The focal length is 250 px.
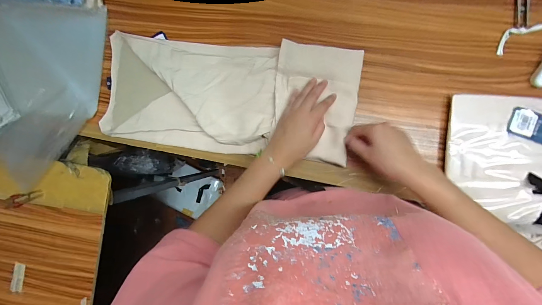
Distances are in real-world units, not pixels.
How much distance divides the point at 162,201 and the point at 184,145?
100.6cm

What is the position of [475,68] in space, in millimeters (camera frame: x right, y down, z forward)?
(349, -143, 428)

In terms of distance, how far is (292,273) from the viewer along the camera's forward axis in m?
0.184

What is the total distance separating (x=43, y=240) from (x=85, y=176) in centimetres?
18.0

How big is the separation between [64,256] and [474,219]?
74.2 centimetres

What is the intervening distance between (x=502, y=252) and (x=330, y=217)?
216 mm

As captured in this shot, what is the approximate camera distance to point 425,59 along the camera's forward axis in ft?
1.463

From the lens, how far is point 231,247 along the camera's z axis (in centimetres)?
21.7

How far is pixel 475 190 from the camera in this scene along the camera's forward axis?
16.32 inches

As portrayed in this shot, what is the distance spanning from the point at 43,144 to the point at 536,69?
0.935 metres

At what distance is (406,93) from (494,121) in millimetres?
137

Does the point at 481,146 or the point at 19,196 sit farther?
the point at 19,196

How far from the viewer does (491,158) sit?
40.1 centimetres

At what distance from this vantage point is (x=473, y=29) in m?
0.433

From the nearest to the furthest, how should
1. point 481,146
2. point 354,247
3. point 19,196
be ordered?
point 354,247
point 481,146
point 19,196

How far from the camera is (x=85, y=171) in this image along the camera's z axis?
0.528 m

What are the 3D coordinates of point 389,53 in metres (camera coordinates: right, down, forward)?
(0.215, -0.179, 0.454)

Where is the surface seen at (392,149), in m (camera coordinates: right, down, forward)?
(0.168, -0.004, 0.346)

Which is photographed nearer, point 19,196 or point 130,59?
point 130,59

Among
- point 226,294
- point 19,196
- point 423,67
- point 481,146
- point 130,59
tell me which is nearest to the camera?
point 226,294

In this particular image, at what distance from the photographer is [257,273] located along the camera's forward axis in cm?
18.6

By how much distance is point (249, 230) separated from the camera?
22.9cm

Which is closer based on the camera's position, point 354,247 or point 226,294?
point 226,294
